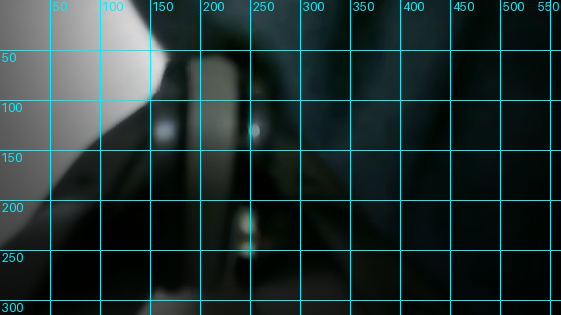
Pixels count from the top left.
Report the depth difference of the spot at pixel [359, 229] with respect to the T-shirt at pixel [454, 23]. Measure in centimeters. -6.2
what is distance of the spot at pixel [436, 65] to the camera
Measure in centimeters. 14.1
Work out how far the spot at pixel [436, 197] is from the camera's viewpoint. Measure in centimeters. 14.7
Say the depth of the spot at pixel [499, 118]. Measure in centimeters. 14.8
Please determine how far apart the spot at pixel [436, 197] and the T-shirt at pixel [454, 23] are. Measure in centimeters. 4.4
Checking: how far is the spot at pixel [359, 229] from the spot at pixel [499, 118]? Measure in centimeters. 8.5
